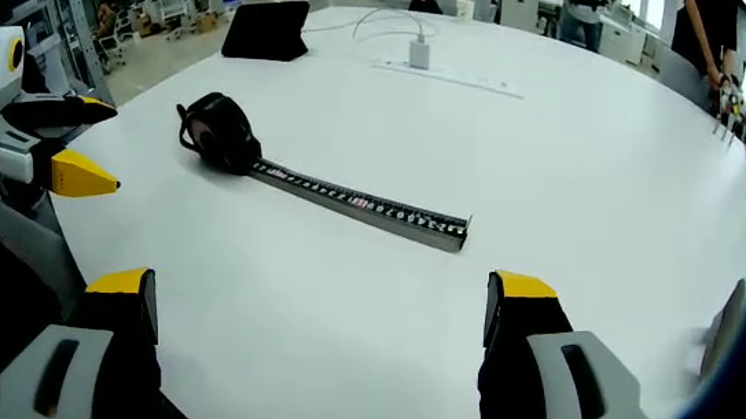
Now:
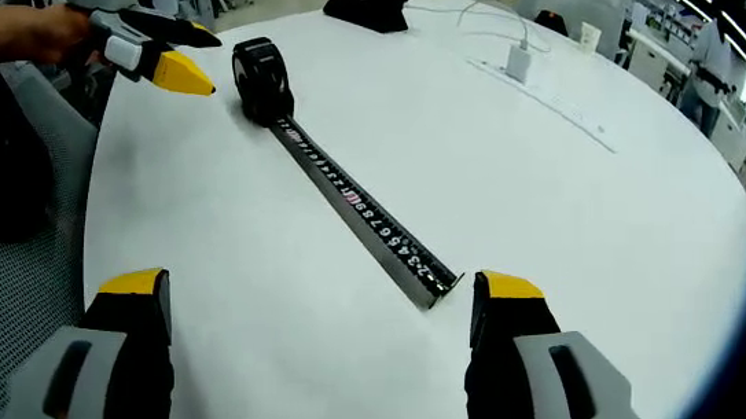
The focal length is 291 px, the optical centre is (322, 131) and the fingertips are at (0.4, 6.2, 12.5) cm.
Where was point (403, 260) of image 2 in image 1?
[425, 227]
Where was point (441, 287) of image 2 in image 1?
[461, 231]
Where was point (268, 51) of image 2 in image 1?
[226, 104]
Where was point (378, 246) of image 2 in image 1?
[401, 227]
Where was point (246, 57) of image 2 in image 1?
[206, 115]
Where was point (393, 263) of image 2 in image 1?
[418, 233]
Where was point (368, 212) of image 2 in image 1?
[379, 207]
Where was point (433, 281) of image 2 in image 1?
[453, 231]
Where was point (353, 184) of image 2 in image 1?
[354, 192]
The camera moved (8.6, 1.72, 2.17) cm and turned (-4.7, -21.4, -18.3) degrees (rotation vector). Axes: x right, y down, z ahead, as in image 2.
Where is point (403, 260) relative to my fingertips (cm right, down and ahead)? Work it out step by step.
Match in image 1: (425, 227)
Lens distortion: large, but it mostly cancels out here
Without the rotation = (425, 227) rotated by (4.7, 21.4, 18.3) degrees = (523, 270)
Shift in x = 523 − 403 = 120 px
Pixels from centre = 523 − 322 = 201 px
Depth = (focal length × move right − pixels from centre × move ahead) ÷ shift = (291 × 8.6 − 201 × 2.17) ÷ 120 = (2502.6 − 436.17) ÷ 120 = 2066.43 ÷ 120 = 17.2 cm
Right of the camera ≈ 5.3 cm
Down from the camera ≈ 8.4 cm
From the fingertips = (right, down, depth) − fingertips = (5.3, 8.4, 17.2) − (0.4, 6.2, 12.5) = (4.9, 2.2, 4.7) cm
Between the fingers? no
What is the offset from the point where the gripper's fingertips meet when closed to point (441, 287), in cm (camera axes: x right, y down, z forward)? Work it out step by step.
Match in image 1: (461, 231)
Lens distortion: large, but it mostly cancels out here
Without the rotation = (461, 231) rotated by (4.7, 21.4, 18.3) degrees = (570, 296)
Shift in x = 570 − 441 = 129 px
Pixels from centre = 570 − 322 = 248 px
Depth = (focal length × move right − pixels from centre × move ahead) ÷ shift = (291 × 8.6 − 248 × 2.17) ÷ 129 = (2502.6 − 538.16) ÷ 129 = 1964.44 ÷ 129 = 15.2 cm
Right of the camera ≈ 7.5 cm
Down from the camera ≈ 9.8 cm
From the fingertips = (right, down, depth) − fingertips = (7.5, 9.8, 15.2) − (0.4, 6.2, 12.5) = (7.1, 3.6, 2.7) cm
Between the fingers? no
